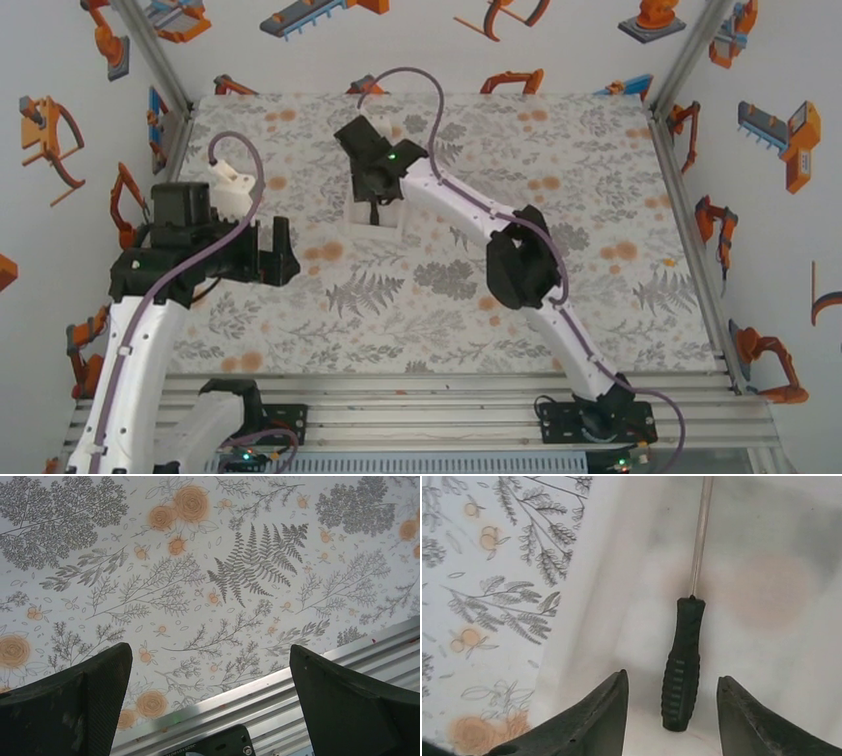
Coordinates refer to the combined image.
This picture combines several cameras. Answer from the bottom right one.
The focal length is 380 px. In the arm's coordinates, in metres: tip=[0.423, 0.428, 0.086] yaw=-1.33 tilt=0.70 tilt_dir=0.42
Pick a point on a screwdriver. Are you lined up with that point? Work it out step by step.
Screwdriver: pixel (690, 611)
Spot straight below the gripper: (688, 651)
Gap right in the picture ≈ 0.001 m
Gap up in the picture ≈ 0.020 m
Picture right, in the arm's axes = (cos(yaw), sin(yaw)) = (cos(-1.33), sin(-1.33)) = (0.238, -0.971)
Picture up, in the arm's axes = (-sin(yaw), cos(yaw)) = (0.971, 0.238)
Move = gap right × picture right + gap up × picture up = 0.001 × (0.238, -0.971) + 0.020 × (0.971, 0.238) = (0.020, 0.004) m
Goal = tip + move = (0.423, 0.428) + (0.020, 0.004) = (0.443, 0.432) m
Distance to move = √(0.020² + 0.004²) = 0.02040 m
Lined up (within 0.02 m)? 0.02040 ≥ 0.02, so no
